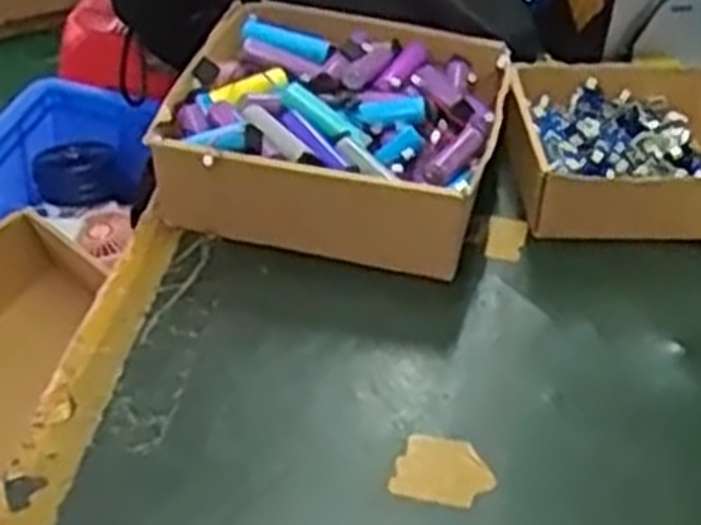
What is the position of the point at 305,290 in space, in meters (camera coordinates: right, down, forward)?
(-0.028, 0.018, 0.686)

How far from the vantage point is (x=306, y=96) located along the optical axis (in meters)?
0.736

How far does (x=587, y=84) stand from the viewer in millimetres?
819

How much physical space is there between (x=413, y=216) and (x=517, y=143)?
0.136m

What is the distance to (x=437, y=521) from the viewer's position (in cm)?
55.5

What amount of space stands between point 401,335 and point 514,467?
11.8cm

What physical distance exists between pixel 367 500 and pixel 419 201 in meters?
0.193

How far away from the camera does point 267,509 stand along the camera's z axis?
55.3 centimetres

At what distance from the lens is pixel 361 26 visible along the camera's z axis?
80.9 centimetres

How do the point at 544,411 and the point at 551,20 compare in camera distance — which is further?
the point at 551,20

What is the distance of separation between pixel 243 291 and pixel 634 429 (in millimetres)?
249

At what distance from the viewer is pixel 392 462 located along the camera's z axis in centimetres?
57.7

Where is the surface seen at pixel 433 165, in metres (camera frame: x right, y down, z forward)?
(0.053, -0.062, 0.697)

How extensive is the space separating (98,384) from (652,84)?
0.478m

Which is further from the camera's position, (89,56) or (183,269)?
(89,56)

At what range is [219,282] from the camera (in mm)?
679

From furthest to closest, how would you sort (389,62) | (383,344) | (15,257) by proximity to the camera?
(15,257) > (389,62) > (383,344)

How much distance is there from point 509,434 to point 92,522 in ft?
0.742

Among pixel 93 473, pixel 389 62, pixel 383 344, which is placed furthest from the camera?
pixel 389 62

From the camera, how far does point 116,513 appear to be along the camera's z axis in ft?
1.784

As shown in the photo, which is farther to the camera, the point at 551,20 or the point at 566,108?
the point at 551,20

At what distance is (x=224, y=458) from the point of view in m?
0.576

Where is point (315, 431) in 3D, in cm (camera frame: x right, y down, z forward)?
(-1.9, 9.2, 59.1)
